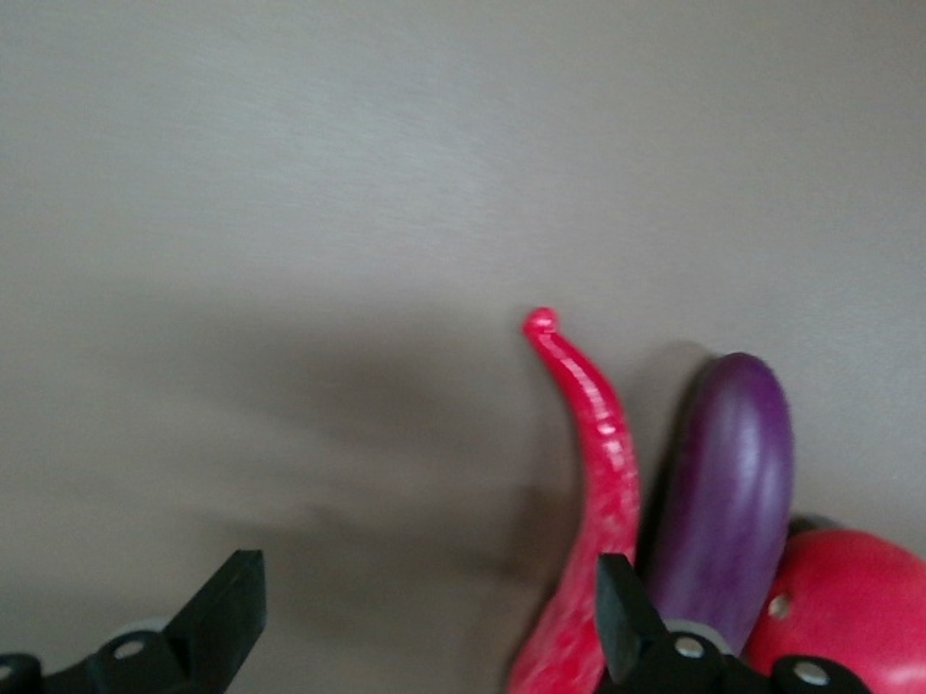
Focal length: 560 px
[request] nearest to the jaws — the red chili pepper at (560, 661) or the eggplant at (709, 574)?
[reply] the red chili pepper
